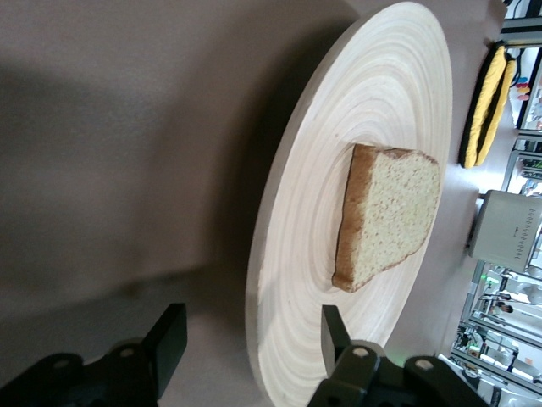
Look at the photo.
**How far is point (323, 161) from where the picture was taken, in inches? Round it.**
approx. 8 in

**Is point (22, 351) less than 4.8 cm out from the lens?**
no

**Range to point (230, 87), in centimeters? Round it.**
approx. 15 cm

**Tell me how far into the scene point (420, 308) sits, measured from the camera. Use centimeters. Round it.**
approx. 71 cm

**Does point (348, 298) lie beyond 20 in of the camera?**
no

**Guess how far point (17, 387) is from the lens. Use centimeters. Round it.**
approx. 9 cm

